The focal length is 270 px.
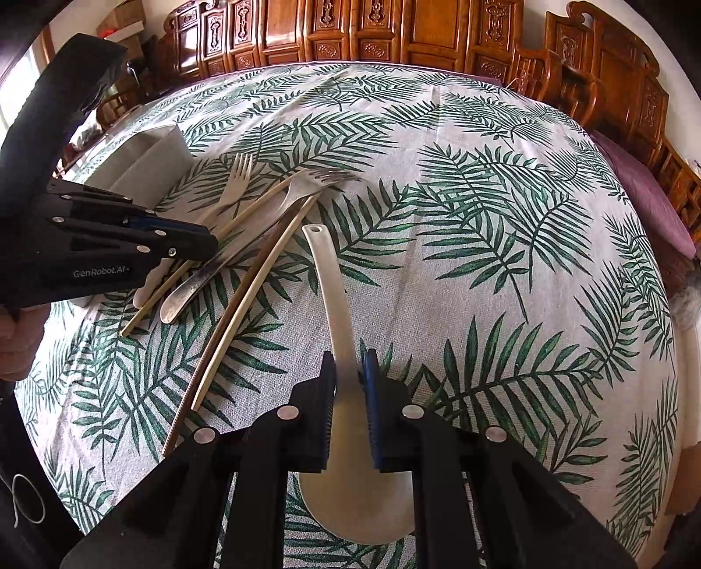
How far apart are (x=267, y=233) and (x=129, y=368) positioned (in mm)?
134

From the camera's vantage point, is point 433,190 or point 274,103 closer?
point 433,190

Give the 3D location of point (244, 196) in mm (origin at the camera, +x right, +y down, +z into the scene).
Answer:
(-85, -80, 197)

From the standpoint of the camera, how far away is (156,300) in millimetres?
152

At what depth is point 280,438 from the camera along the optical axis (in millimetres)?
65

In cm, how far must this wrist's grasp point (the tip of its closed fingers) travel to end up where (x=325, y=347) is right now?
1.7

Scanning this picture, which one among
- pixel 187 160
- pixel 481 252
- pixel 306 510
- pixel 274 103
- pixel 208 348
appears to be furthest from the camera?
pixel 274 103

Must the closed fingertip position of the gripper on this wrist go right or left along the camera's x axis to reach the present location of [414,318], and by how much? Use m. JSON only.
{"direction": "right", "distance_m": 0.033}

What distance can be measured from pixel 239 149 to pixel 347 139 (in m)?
0.115

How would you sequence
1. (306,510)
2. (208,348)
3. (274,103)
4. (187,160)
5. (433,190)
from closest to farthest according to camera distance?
1. (306,510)
2. (208,348)
3. (433,190)
4. (187,160)
5. (274,103)

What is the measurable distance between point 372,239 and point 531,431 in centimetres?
14.6

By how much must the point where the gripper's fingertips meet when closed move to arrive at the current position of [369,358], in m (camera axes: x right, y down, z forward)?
(0.008, -0.010, -0.019)

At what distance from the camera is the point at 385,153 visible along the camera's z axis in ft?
0.705

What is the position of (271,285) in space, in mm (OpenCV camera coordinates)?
(-45, -6, 154)

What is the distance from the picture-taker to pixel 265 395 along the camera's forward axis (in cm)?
12.3

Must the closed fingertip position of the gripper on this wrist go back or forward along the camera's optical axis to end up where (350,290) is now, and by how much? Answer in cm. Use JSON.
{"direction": "forward", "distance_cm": 2.0}

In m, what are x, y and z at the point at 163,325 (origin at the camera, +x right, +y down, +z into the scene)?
(-0.120, 0.020, 0.145)

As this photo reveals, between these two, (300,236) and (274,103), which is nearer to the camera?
(300,236)

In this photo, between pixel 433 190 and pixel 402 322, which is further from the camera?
pixel 433 190

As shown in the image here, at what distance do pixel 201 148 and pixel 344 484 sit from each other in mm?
360

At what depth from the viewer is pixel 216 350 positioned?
5.15 inches

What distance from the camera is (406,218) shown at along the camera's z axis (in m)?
0.174

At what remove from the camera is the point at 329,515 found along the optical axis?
0.093 m

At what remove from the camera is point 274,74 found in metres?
0.420

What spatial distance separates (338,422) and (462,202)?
0.170m

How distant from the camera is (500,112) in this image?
0.922 ft

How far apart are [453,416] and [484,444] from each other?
0.184 feet
